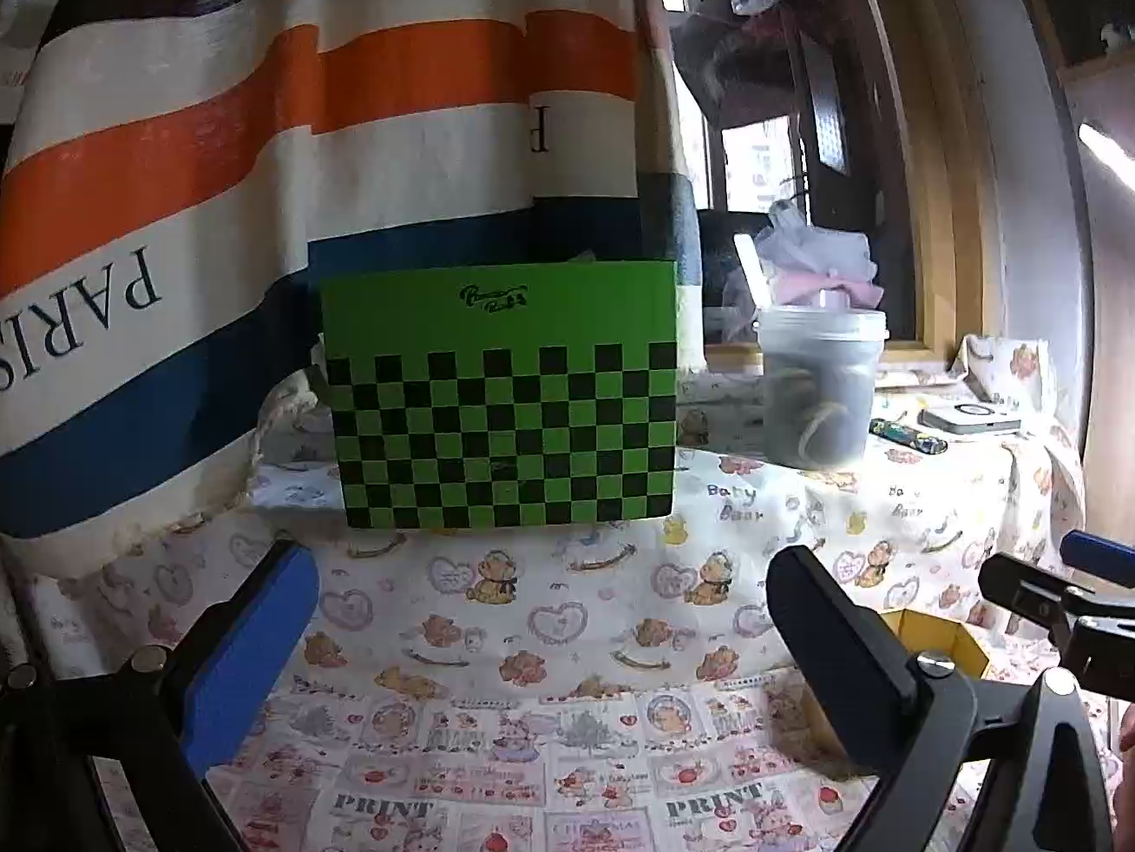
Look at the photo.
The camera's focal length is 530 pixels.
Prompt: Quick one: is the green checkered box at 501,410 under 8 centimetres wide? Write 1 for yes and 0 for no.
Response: 0

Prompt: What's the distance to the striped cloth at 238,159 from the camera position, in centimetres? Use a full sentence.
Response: The striped cloth at 238,159 appears at a camera distance of 26 centimetres.

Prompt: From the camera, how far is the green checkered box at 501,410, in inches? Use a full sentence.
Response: The estimated depth of the green checkered box at 501,410 from the camera is 10 inches.

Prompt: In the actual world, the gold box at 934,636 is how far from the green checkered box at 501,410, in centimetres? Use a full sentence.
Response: The distance separating the gold box at 934,636 and the green checkered box at 501,410 is roughly 34 centimetres.

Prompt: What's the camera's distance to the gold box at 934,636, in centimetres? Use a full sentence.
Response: The distance between the lens and the gold box at 934,636 is 27 centimetres.

